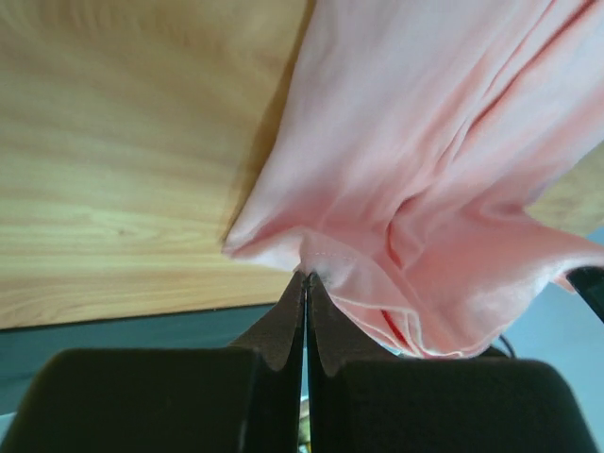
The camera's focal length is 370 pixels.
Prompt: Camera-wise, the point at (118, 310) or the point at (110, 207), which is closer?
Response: The point at (110, 207)

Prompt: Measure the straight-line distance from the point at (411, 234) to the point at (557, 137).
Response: Roughly 4.0 inches

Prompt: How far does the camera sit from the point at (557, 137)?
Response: Roughly 8.5 inches

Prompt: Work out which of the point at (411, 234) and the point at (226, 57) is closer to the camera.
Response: The point at (226, 57)

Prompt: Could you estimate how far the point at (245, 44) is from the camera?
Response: Roughly 4.1 inches

